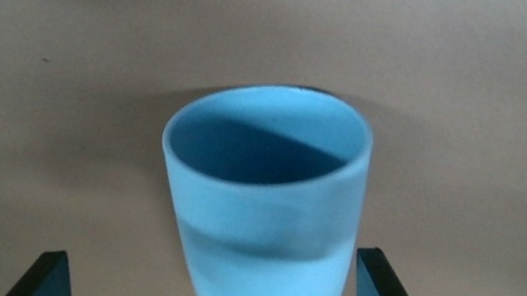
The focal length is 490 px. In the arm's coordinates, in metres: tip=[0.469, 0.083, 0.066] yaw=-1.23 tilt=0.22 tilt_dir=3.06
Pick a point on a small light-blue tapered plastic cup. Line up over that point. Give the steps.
Small light-blue tapered plastic cup: pixel (266, 163)
Spot straight below the gripper: (220, 231)
Gap right in the picture ≈ 0.016 m
Gap up in the picture ≈ 0.002 m
Picture right, in the arm's axes = (cos(yaw), sin(yaw)) = (cos(-1.23), sin(-1.23)) = (0.334, -0.942)
Picture up, in the arm's axes = (-sin(yaw), cos(yaw)) = (0.942, 0.334)
Move = gap right · picture right + gap up · picture up = 0.016 · (0.334, -0.942) + 0.002 · (0.942, 0.334) = (0.007, -0.014) m
Target = tip + move = (0.469, 0.083) + (0.007, -0.014) = (0.476, 0.069) m
Length of the move = √(0.007² + (-0.014)²) = 0.016 m
Lined up before the move (within 0.02 m)? 0.016 < 0.02, so yes
